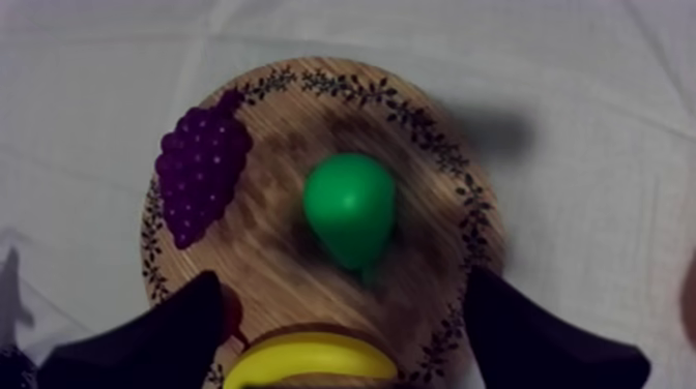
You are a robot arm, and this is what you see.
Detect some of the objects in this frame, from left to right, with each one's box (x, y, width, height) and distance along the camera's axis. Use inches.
round wooden board: [141, 58, 362, 329], 12.2 in
purple toy grapes: [155, 90, 98, 159], 10.8 in
yellow toy banana: [224, 332, 173, 57], 10.4 in
green toy pear: [303, 153, 93, 130], 9.5 in

